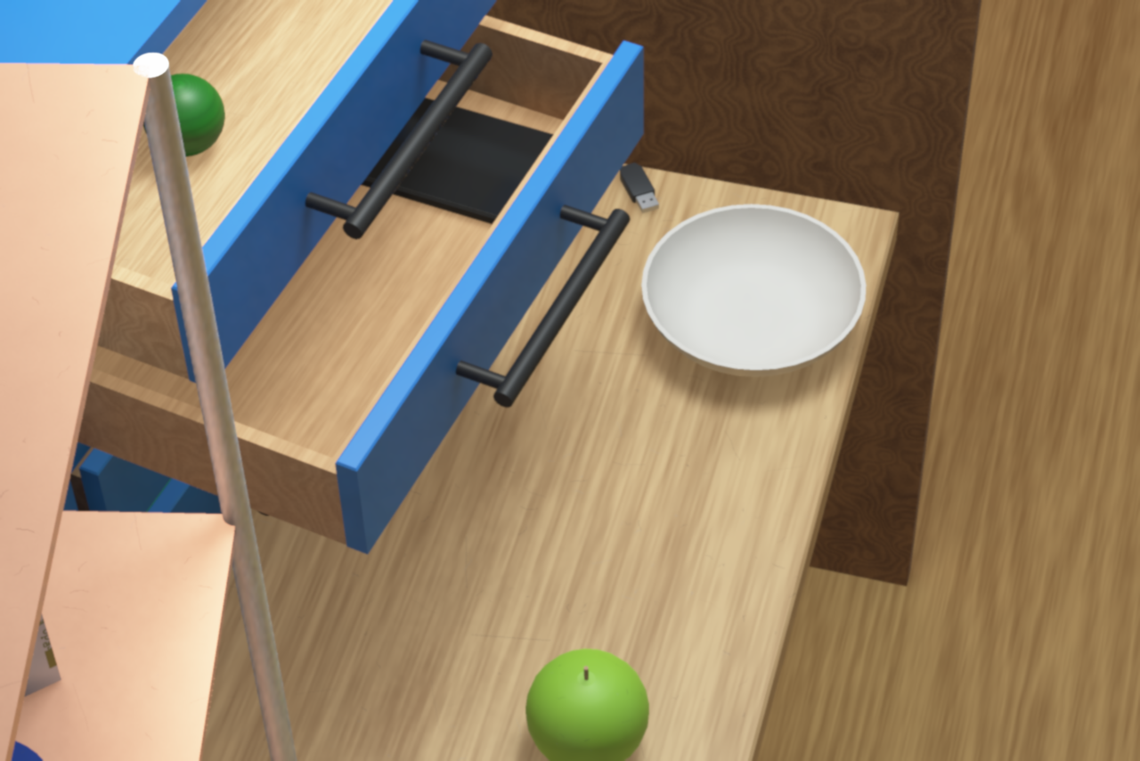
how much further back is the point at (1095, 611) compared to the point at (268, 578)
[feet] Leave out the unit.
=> 3.1
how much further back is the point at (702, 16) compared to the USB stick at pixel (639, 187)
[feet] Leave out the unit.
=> 1.0
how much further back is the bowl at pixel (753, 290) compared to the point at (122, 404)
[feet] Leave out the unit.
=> 1.2
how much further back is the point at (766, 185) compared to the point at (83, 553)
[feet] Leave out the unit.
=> 3.1
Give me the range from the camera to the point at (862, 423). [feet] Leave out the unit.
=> 7.8
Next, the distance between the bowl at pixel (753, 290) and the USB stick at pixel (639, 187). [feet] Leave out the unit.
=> 0.4
